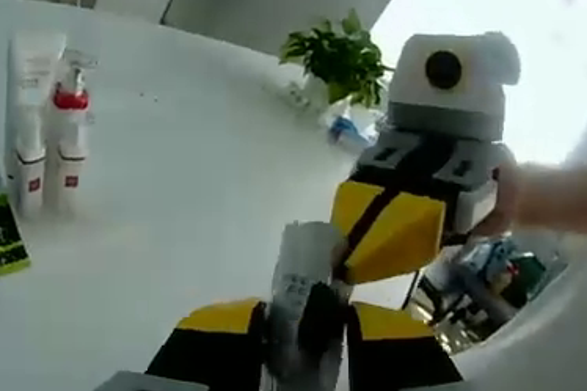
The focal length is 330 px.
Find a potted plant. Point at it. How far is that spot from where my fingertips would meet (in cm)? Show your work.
Where the fingertips would meet: pixel (302, 279), depth ≈ 12.4 cm
Potted plant: pixel (338, 57), depth ≈ 104.5 cm
Ahead = object depth - fingertip depth = 104.5 - 12.4 = 92.1 cm
Right of the fingertips ≈ 9.8 cm
Down from the fingertips ≈ -35.5 cm
Total distance = sqrt(ahead^2 + right^2 + down^2) = sqrt(92.1^2 + 9.8^2 + (-35.5)^2) = 99.2 cm
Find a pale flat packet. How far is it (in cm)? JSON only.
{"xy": [297, 310], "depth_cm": 10.2}
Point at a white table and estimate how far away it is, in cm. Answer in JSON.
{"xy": [157, 214], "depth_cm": 38.2}
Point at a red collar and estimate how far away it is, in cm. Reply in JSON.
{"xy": [71, 101], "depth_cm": 25.6}
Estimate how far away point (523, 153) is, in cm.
201.1
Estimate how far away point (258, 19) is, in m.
2.79
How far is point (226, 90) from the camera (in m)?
0.89
